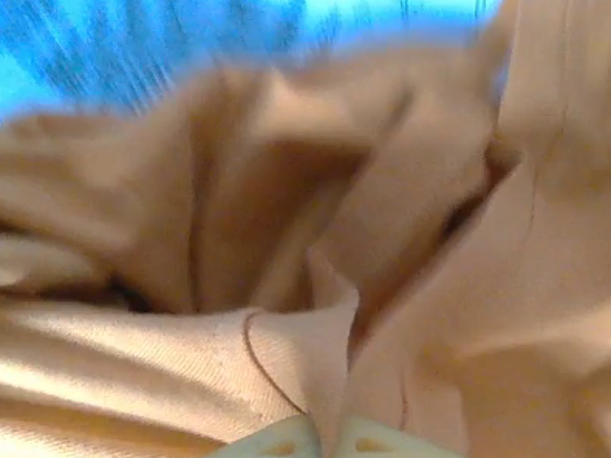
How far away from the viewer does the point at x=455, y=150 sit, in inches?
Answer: The point at x=455, y=150 is at a depth of 7.7 in.
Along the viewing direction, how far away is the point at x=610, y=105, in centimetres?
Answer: The point at x=610, y=105 appears at a camera distance of 19.3 cm.
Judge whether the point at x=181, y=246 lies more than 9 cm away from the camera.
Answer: Yes
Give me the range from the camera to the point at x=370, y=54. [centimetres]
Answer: From the lens, the point at x=370, y=54 is about 22.5 cm away.
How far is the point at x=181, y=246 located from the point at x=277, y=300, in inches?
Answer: As the crow flies, the point at x=181, y=246 to the point at x=277, y=300 is 1.5 in.
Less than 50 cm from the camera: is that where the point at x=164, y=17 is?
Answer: Yes
